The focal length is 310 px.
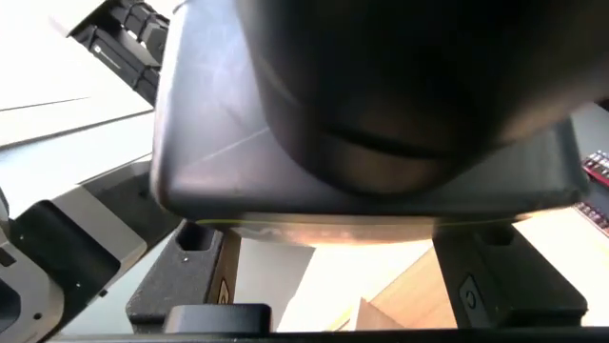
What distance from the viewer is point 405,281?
71.4 cm

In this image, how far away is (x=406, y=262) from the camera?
27.79 inches

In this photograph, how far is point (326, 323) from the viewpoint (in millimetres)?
819

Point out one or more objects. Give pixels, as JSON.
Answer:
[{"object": "bottle", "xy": [362, 124]}]

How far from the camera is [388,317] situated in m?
0.758

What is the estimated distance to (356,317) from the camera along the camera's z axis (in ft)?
2.306

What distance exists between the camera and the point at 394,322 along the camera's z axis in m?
0.744

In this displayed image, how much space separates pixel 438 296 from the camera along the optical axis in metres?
0.697

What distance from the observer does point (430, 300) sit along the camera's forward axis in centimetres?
70.7
